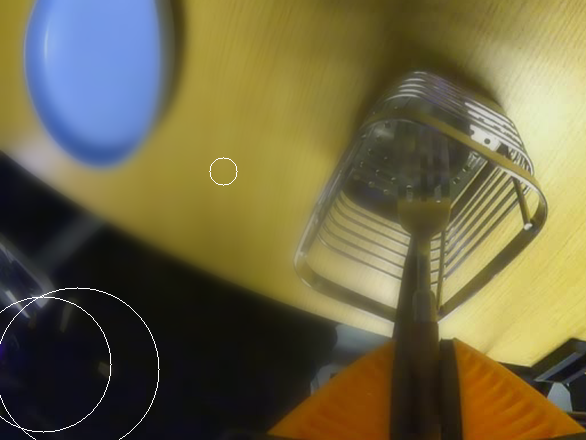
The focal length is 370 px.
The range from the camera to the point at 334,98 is 21.0 cm.
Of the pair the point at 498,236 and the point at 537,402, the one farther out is the point at 498,236.
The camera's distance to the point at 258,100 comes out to 23.4 cm.
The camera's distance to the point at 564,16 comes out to 12.3 cm.
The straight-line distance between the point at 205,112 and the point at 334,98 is 10.2 cm.
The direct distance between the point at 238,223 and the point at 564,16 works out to 28.6 cm.
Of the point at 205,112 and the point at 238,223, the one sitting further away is the point at 238,223.
